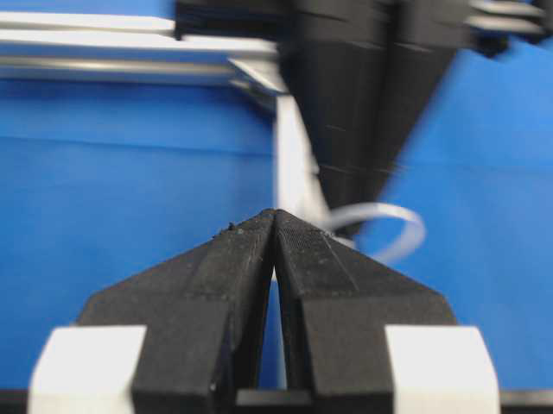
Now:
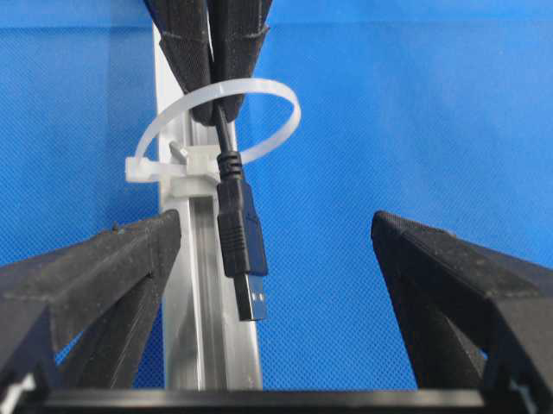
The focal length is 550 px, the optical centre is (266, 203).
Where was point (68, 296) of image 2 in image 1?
on the gripper
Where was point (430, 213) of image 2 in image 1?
[511, 333]
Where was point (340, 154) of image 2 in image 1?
[429, 274]
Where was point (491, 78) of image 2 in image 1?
out of view
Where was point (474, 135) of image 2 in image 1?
[548, 267]
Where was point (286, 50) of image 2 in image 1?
hidden
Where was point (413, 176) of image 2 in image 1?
[494, 298]
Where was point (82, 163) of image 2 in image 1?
hidden
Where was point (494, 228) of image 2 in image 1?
out of view
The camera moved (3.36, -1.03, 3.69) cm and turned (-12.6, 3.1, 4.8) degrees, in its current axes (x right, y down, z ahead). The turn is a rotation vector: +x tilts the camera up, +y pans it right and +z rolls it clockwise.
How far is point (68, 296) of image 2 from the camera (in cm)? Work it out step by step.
Same point in image 1: it moves with the camera, so can't triangulate
Depth ≈ 8.9 cm
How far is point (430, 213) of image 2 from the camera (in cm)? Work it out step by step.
Same point in image 1: (511, 333)
Lens distortion: small
Without the rotation = (511, 333) rotated by (12.6, -3.1, -4.8) degrees = (476, 190)
Shift in x = 476 − 430 = 46 px
Pixels from centre = 476 − 266 = 210 px
Depth = (focal length × move right − pixels from centre × move ahead) ÷ shift = (550 × 3.36 − 210 × 3.69) ÷ 46 = (1848 − 774.9) ÷ 46 = 1073.1 ÷ 46 = 23.3 cm
